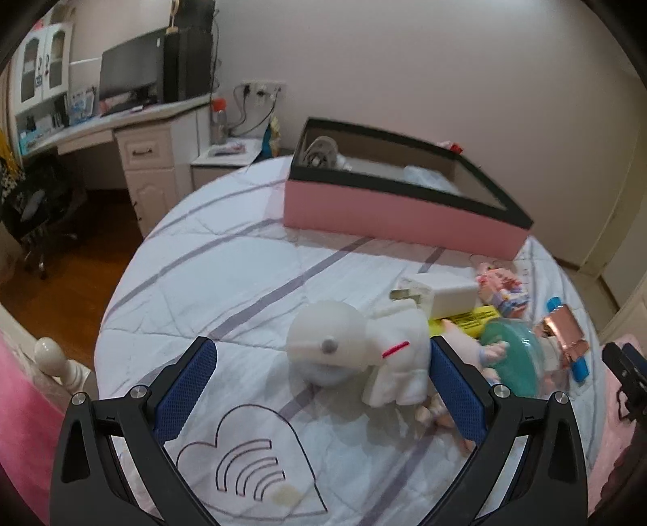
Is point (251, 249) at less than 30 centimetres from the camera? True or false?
true
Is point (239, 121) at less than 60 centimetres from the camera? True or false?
false
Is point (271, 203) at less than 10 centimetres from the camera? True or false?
false
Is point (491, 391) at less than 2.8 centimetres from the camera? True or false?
false
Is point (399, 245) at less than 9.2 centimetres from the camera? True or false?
false
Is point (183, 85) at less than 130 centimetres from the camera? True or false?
true
